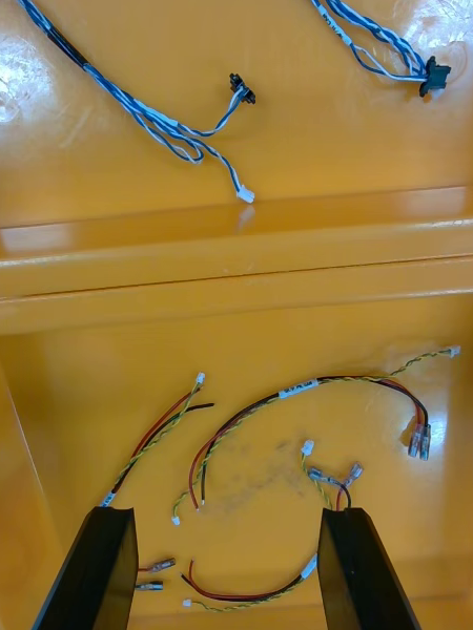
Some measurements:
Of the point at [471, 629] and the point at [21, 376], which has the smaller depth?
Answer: the point at [21, 376]
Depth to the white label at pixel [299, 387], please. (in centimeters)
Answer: about 24.3cm
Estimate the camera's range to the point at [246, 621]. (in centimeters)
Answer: about 30.9cm
